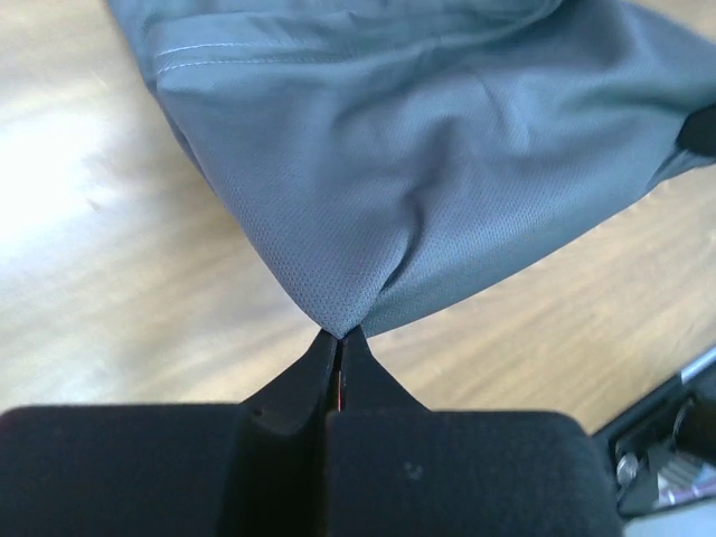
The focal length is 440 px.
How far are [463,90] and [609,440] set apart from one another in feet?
1.226

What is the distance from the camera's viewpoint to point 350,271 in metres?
0.135

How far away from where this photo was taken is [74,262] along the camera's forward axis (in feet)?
0.696

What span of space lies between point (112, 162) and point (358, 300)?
15.6cm

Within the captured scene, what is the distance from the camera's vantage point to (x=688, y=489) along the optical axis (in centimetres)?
47.4

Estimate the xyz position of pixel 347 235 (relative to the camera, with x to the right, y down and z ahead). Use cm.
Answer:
(-0.4, -1.3, 14.4)

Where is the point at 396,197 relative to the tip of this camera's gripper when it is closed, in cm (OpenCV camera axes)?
(1.9, -4.6, 0.8)

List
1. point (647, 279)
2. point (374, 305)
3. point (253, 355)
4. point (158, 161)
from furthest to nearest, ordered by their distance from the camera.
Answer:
point (647, 279) > point (253, 355) > point (158, 161) > point (374, 305)

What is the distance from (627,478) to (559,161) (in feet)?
1.278

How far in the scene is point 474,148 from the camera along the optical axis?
170 millimetres

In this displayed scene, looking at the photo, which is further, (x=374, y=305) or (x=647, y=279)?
(x=647, y=279)

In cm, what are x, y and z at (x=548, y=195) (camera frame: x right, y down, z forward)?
(6.9, -2.9, 15.9)

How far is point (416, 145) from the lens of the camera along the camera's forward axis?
174 mm

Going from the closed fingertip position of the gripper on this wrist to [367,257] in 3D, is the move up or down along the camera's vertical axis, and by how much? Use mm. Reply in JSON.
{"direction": "up", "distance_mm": 24}

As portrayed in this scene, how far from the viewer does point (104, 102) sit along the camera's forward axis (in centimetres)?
20.5

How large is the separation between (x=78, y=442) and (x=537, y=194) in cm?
15.8

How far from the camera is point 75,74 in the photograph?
198 millimetres

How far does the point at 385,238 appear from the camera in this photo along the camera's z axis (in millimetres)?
142

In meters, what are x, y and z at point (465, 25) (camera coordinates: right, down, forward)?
(0.059, -0.140, 0.245)

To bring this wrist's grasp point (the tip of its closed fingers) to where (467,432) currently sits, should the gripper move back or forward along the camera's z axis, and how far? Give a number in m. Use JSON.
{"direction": "back", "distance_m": 0.117}

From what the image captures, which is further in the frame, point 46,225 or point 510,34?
point 510,34

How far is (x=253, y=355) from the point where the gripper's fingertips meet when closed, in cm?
12.5

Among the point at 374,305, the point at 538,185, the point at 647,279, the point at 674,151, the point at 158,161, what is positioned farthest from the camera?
the point at 647,279

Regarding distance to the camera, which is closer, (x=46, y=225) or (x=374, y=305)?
(x=374, y=305)

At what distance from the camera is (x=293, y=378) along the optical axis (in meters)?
0.093

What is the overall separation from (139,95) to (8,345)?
0.444ft

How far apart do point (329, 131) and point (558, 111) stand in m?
0.096
